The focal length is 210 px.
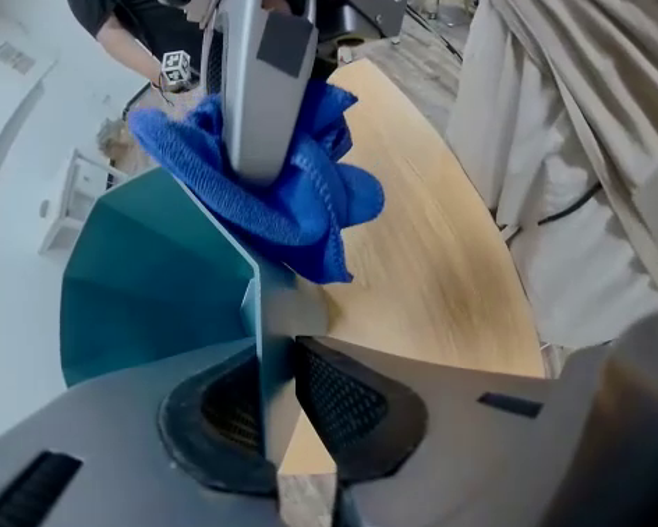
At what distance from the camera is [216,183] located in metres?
0.077

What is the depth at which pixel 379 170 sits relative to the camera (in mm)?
382

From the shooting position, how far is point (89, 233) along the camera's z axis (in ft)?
0.334

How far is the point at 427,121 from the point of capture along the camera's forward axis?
1.248 ft

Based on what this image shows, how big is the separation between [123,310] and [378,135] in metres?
0.499

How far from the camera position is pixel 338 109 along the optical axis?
0.092 metres

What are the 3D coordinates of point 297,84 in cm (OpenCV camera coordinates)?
(-0.9, -7.0, 6.4)

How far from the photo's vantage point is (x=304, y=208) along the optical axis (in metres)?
0.100

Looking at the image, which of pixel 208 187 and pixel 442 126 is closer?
pixel 208 187

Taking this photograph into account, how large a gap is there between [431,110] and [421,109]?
6.7 cm

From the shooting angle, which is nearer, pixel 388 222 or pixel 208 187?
pixel 208 187

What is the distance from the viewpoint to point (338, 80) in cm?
42.0

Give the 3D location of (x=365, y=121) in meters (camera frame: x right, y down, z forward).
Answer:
(0.091, -0.300, 0.398)

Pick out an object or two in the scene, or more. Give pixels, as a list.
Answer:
- teal trash bin [140,289]

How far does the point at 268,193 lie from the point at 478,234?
1.268 feet

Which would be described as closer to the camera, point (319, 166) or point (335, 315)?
point (319, 166)

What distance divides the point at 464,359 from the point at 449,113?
5.021 feet

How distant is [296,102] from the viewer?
0.070 meters
